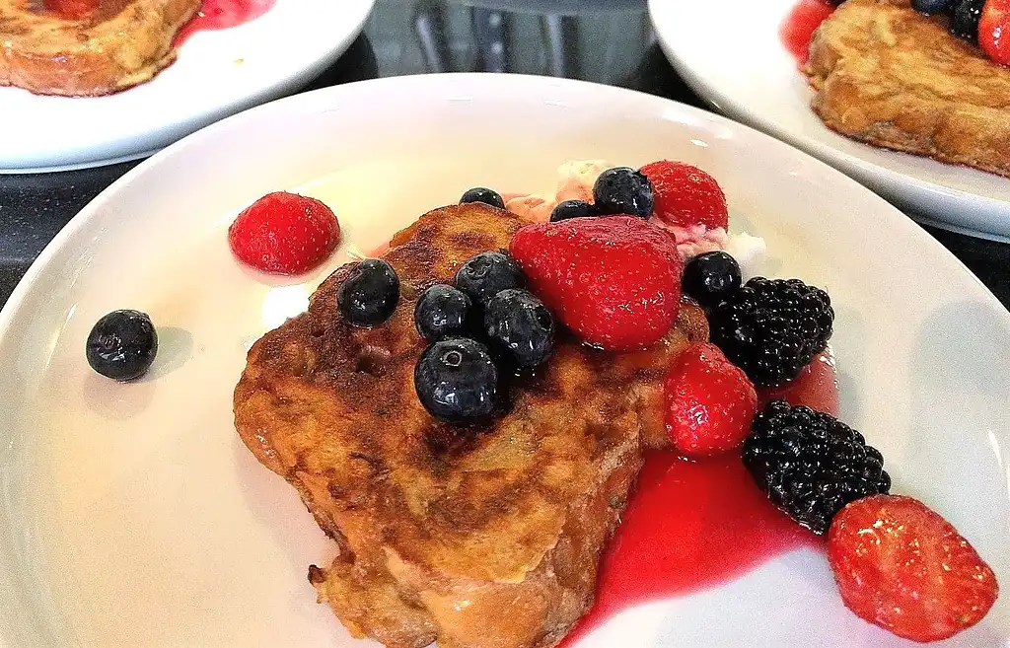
- gripper opening for the blueberry at pixel (457, 381): 1.7cm
- lens-to-strawberry at pixel (604, 276) distance: 22.3cm
- the blueberry at pixel (457, 381) depth estimate: 20.9cm
- depth reading for the blackberry at pixel (811, 464): 21.9cm
- width across the blackberry at pixel (811, 464): 2.1cm
- grip width for the strawberry at pixel (604, 276): 2.6cm
